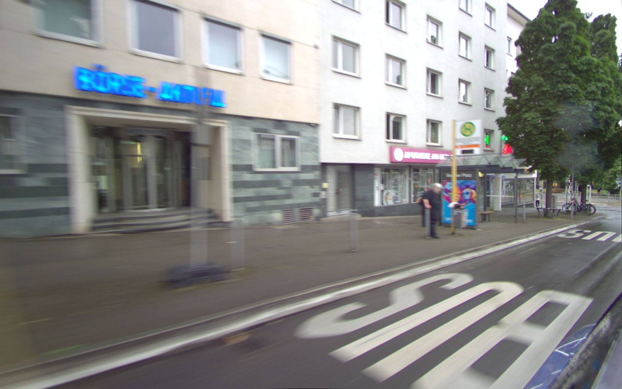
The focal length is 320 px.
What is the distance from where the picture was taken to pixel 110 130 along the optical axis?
1013cm

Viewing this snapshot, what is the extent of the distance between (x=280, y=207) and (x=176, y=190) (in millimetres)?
3851

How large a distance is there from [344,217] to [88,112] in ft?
31.6

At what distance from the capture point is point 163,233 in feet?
29.1

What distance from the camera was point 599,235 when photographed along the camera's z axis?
11698mm

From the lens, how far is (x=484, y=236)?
31.6 ft

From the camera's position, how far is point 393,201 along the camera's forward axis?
16.9m

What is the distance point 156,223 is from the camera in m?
9.24

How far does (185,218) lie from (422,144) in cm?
1269

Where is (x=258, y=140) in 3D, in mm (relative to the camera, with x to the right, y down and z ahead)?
(-1768, -1764, 11619)

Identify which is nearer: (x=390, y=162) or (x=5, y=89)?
(x=5, y=89)

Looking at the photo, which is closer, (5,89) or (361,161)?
(5,89)

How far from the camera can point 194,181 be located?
1190 centimetres

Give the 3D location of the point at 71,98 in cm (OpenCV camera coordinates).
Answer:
(-585, -220, 798)

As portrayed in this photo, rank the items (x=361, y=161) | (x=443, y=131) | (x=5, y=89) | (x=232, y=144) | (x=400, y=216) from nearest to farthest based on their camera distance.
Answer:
(x=5, y=89) < (x=232, y=144) < (x=361, y=161) < (x=400, y=216) < (x=443, y=131)

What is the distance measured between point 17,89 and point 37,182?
81.6 inches

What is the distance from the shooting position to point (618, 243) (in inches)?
390

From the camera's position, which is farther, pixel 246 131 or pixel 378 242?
pixel 246 131

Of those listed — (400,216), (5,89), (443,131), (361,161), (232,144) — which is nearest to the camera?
(5,89)

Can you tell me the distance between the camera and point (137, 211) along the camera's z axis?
10226 millimetres

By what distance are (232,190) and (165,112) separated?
3021mm

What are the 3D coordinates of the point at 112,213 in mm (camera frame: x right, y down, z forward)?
(-6070, 682, 10068)

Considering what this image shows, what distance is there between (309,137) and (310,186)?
72.4 inches
